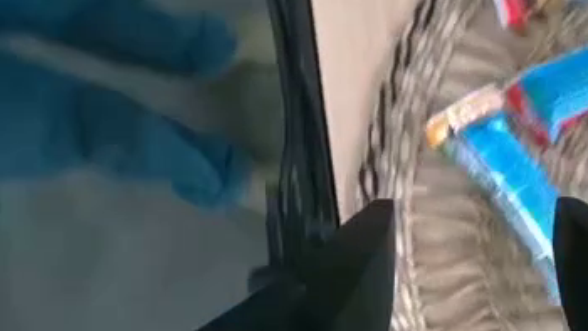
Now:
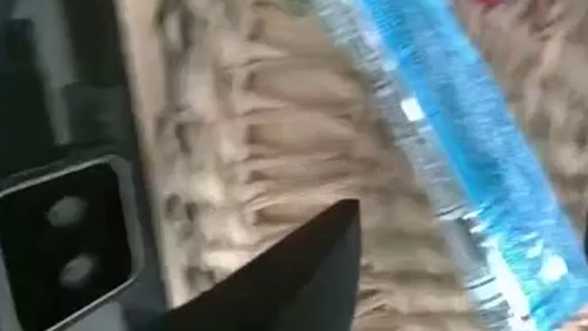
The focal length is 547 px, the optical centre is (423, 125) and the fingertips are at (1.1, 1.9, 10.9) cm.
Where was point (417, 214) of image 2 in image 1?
[518, 274]
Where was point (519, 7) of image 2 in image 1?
[560, 148]
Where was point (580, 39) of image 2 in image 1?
out of view
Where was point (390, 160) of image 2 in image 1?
[497, 242]
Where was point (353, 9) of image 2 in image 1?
[477, 157]
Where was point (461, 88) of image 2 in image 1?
[537, 191]
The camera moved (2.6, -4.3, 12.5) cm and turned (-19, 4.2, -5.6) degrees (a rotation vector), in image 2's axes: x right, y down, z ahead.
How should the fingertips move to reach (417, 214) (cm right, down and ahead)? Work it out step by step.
In image 1: (518, 274)
Lens distortion: small
With the camera's turn undone = (518, 274) rotated by (19, -4.2, 5.6) degrees = (469, 95)
Shift in y = 95 - 214 = -119 px
Pixels from centre = 95 - 125 = -30 px
Depth = (focal length * move down - pixels from centre * move ahead) / shift = (547 * (-4.3) - (-30) * 12.5) / (-119) = (-2352.1 - (-375)) / (-119) = -1977.1 / (-119) = 16.6 cm
Right of the camera = (x - centre x) * depth / focal length = (417 - 423) * 16.6 / 547 = -0.2 cm
Down from the camera = (y - centre y) * depth / focal length = (214 - 125) * 16.6 / 547 = 2.7 cm
From the fingertips = (right, down, depth) - fingertips = (-0.2, 2.7, 16.6) - (1.1, 1.9, 10.9) = (-1.3, 0.8, 5.7) cm
Would closing now pinch that exact spot? no
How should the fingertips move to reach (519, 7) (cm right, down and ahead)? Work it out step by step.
In image 1: (560, 148)
Lens distortion: small
With the camera's turn undone = (560, 148) rotated by (19, -4.2, 5.6) degrees = (528, -25)
Shift in y = -25 - 7 = -32 px
Pixels from centre = -25 - 125 = -150 px
Depth = (focal length * move down - pixels from centre * move ahead) / shift = (547 * (-4.3) - (-150) * 12.5) / (-32) = (-2352.1 - (-1875)) / (-32) = -477.1 / (-32) = 14.9 cm
Right of the camera = (x - centre x) * depth / focal length = (519 - 423) * 14.9 / 547 = 2.6 cm
Down from the camera = (y - centre y) * depth / focal length = (7 - 125) * 14.9 / 547 = -3.2 cm
From the fingertips = (right, down, depth) - fingertips = (2.6, -3.2, 14.9) - (1.1, 1.9, 10.9) = (1.5, -5.1, 4.0) cm
Would closing now pinch that exact spot? no
